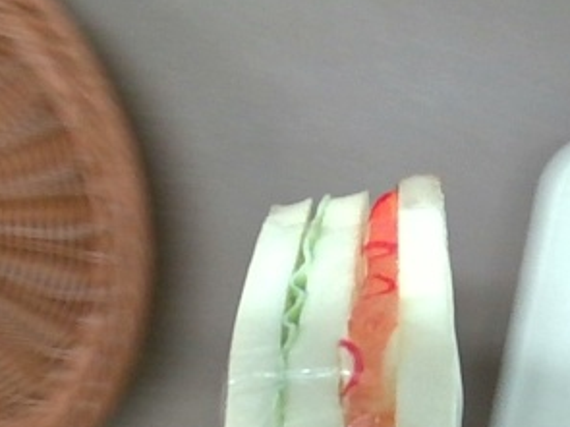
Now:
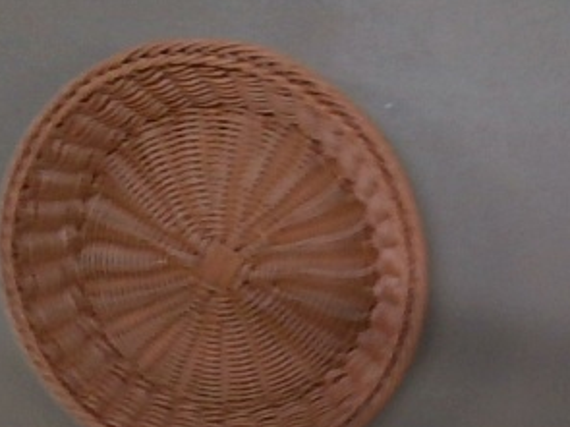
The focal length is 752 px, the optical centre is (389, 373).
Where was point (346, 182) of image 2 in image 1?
[46, 97]
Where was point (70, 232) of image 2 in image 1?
out of view
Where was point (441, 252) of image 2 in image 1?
[200, 200]
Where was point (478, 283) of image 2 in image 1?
hidden
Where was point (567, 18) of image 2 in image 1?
out of view
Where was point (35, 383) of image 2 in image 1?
out of view
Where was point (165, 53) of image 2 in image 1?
out of view
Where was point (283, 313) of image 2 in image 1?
out of view
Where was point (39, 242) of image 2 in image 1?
out of view
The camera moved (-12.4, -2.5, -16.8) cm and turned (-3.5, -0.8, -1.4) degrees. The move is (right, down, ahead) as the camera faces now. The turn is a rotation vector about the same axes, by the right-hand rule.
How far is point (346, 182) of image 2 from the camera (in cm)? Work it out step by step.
In image 1: (46, 97)
Lens distortion: small
With the camera's turn undone = (46, 97) rotated by (3.5, 0.8, 1.4) degrees = (58, 37)
Parallax in x = 58 - 346 = -288 px
Pixels from centre = 58 - 389 = -331 px
Depth = (focal length * move right - pixels from centre * move ahead) / parallax = (752 * (-12.4) - (-331) * (-16.8)) / (-288) = (-9324.8 - 5560.8) / (-288) = -14885.6 / (-288) = 51.7 cm
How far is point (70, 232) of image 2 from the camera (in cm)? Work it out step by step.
In image 1: out of view, so can't triangulate
Depth ~ 53.3 cm
